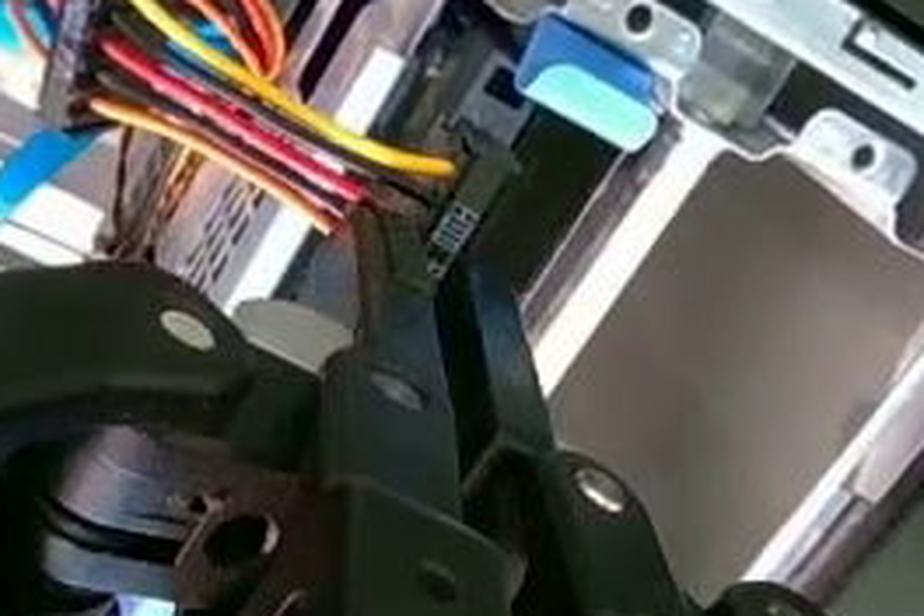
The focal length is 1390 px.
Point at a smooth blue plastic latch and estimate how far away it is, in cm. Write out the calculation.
Position in the image: (575, 78)
Endpoints: (527, 48), (658, 121)
Size in pixels = sqrt((658 - 527)^2 + (121 - 48)^2) = 150 px
Physical size ≈ 1.7 cm
Distance from the camera = focal length * physical size / size in pixels = 1390 * 1.7 / 150 = 15.8 cm
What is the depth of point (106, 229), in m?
0.306
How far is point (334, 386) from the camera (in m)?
0.128
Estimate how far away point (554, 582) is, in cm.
11.8
